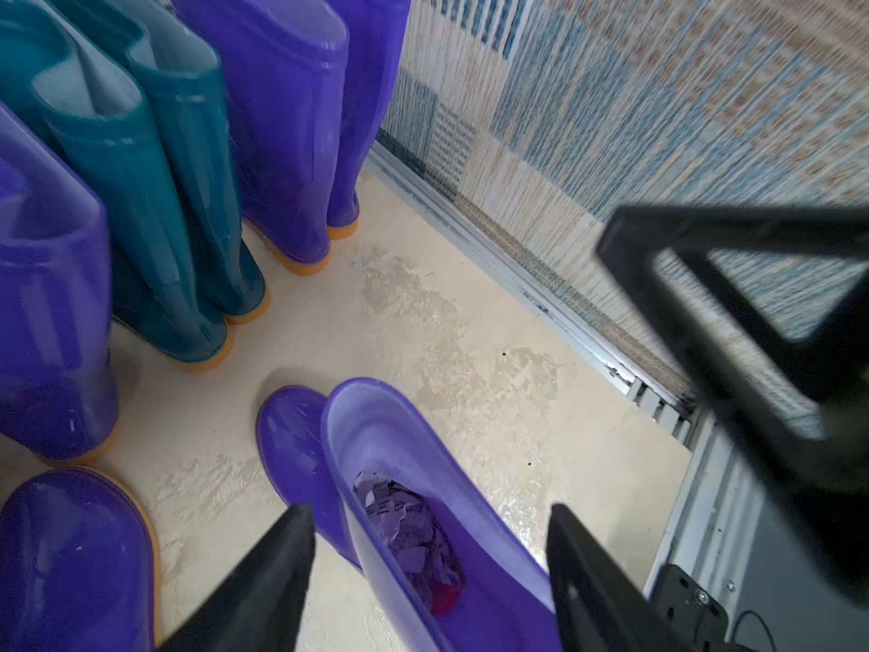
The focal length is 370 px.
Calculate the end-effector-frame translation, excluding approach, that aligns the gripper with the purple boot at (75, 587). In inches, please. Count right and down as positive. [-9.6, 7.1]
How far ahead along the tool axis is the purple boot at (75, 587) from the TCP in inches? 3.2
